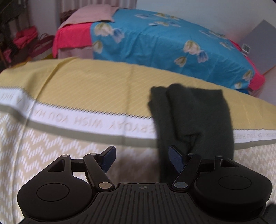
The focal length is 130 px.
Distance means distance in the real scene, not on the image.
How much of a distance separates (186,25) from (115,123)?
3.848ft

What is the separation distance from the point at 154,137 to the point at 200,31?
1199 millimetres

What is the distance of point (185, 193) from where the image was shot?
0.06m

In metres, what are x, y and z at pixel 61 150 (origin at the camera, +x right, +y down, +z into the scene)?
(-0.183, 0.074, 0.239)

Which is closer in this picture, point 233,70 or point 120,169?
point 120,169

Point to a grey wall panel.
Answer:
(260,44)

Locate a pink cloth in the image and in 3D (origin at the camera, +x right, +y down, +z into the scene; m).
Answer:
[91, 15], at (-0.347, -0.682, 0.607)

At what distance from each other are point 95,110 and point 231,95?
19.88 inches

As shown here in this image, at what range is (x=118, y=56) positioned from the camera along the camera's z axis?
75.9 cm

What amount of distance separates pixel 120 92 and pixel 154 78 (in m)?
0.12

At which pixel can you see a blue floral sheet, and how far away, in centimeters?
(164,42), 68.9 centimeters

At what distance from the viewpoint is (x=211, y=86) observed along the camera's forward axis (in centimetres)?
43.7

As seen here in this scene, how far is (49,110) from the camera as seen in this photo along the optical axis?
10.59 inches

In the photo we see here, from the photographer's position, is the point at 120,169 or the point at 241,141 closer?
the point at 120,169

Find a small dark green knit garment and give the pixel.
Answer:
(193,118)

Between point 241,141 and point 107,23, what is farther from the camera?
point 107,23

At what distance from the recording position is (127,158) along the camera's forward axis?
0.27m

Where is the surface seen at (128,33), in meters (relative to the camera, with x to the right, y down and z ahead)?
(-0.087, -0.496, 0.638)

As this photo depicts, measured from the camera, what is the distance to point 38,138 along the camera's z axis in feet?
0.76

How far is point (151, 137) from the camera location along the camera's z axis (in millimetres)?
296

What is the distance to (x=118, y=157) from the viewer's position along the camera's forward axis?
26.2cm
